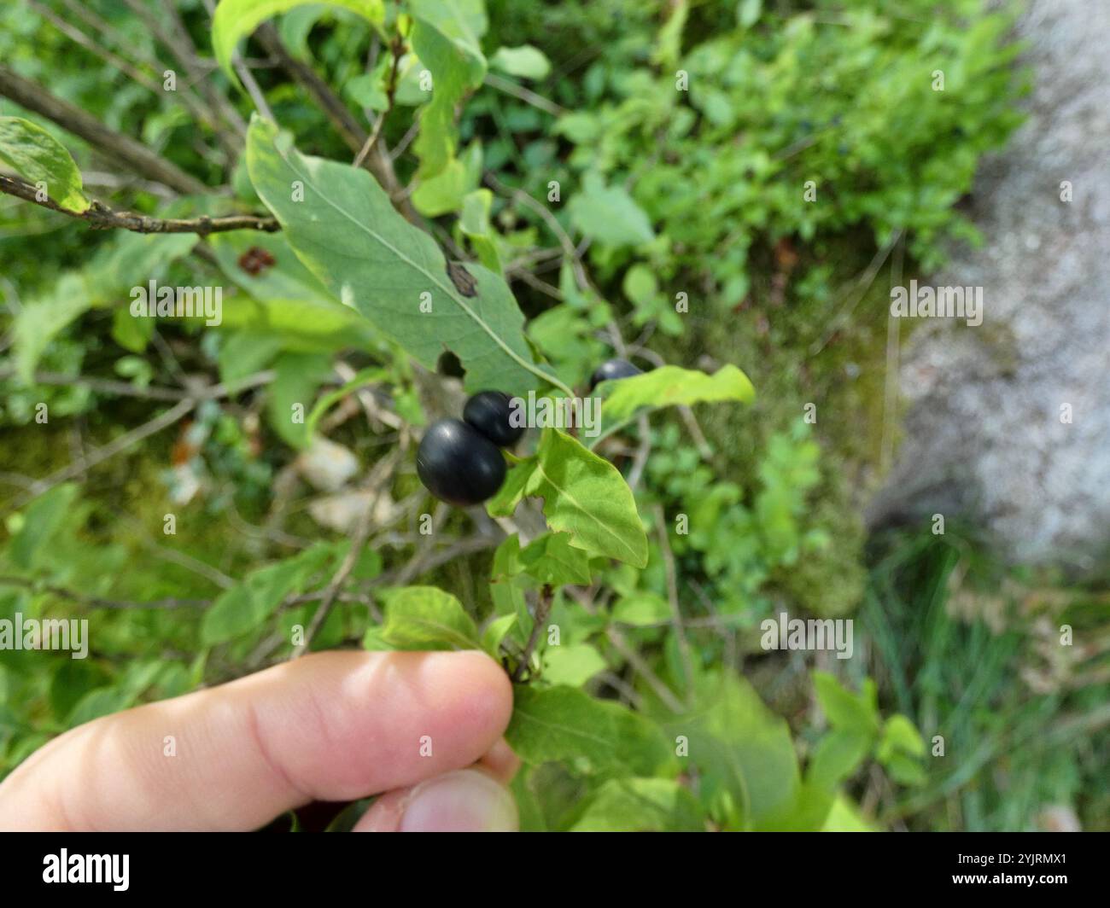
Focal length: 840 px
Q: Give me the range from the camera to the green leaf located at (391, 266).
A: The camera sees the green leaf located at (391, 266) at a depth of 11.3 centimetres.
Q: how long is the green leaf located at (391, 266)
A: Taking its longest dimension, the green leaf located at (391, 266) measures about 5.0 centimetres.
